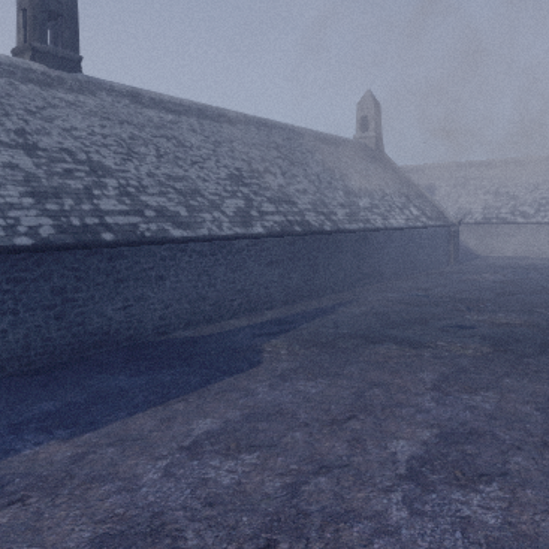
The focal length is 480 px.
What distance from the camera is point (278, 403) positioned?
30.5 feet

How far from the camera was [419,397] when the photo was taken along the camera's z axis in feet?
29.7

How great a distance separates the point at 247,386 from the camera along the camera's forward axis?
10293 mm

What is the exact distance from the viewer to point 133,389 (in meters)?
10.6

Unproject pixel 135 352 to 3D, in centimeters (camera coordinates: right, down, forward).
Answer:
(-346, 193, 1348)

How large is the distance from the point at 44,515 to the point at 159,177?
1229 centimetres

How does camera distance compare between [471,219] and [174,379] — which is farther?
[471,219]

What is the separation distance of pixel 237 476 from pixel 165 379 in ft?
15.3

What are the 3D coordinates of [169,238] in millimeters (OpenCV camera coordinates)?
(-2939, -1132, 14722)

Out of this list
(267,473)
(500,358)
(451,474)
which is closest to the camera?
(451,474)

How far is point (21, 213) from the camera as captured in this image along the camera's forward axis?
1258cm

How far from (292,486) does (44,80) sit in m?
17.2

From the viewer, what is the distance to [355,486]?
20.7 feet

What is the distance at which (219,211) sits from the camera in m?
17.2

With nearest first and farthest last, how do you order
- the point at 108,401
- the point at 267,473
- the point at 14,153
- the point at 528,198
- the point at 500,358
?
the point at 267,473 < the point at 108,401 < the point at 500,358 < the point at 14,153 < the point at 528,198

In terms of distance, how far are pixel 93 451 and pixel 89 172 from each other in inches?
375

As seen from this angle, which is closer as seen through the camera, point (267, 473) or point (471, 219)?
point (267, 473)

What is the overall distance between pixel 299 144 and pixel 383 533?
24.0m

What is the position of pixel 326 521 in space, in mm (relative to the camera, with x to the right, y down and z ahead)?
(648, 2758, 5698)

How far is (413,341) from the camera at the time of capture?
12944 millimetres

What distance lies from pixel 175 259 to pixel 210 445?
8206 mm

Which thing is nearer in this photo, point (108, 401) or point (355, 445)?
point (355, 445)

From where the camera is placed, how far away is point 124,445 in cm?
809
